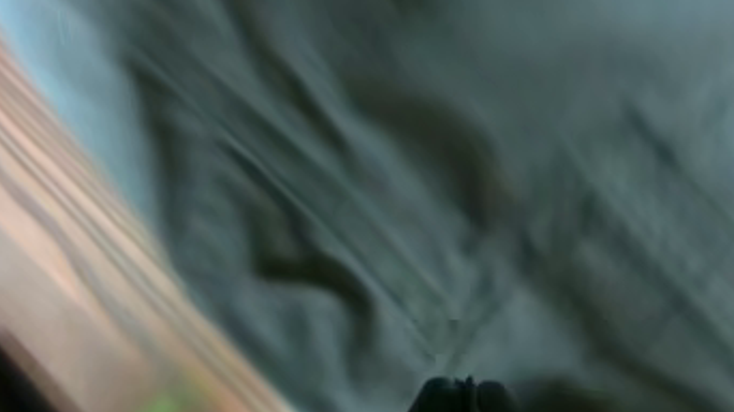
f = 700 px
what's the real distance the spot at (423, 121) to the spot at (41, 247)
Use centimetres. Roughly 24.1 cm
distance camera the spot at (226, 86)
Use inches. Roughly 8.5 in
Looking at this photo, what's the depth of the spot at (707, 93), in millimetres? Roughly 123 mm
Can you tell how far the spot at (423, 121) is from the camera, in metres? Roughly 0.169 m
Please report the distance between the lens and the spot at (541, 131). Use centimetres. Roughly 14.9 cm
